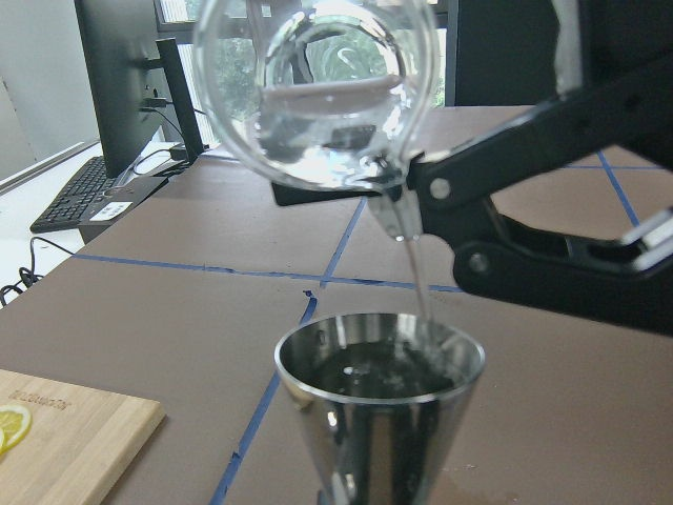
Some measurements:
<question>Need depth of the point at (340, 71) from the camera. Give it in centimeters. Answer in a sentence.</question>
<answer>The estimated depth of the point at (340, 71) from the camera is 14.4 centimeters.</answer>
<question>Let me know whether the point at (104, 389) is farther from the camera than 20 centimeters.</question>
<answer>yes</answer>
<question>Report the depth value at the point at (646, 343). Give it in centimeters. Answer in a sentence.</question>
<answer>In this image, the depth of the point at (646, 343) is roughly 48.3 centimeters.</answer>
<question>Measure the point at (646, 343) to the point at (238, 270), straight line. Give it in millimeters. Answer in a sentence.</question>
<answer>The point at (646, 343) and the point at (238, 270) are 481 millimeters apart.</answer>
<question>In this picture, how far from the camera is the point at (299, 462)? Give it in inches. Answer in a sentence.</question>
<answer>The point at (299, 462) appears at a camera distance of 15.8 inches.</answer>
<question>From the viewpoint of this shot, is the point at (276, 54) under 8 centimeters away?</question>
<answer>no</answer>
